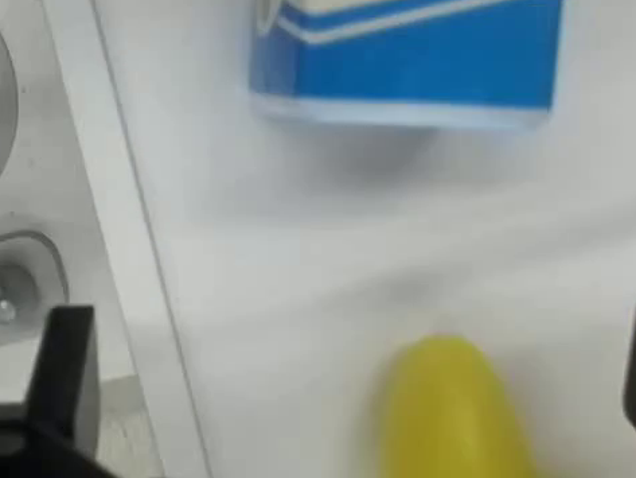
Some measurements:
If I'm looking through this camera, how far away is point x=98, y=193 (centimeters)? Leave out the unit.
17.8
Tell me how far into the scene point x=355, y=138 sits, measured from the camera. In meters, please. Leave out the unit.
0.187
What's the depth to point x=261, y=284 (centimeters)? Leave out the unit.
18.8
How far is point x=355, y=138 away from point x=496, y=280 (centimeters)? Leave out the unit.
3.9
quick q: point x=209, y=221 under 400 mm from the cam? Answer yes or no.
Yes
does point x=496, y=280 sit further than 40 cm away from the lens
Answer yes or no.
No
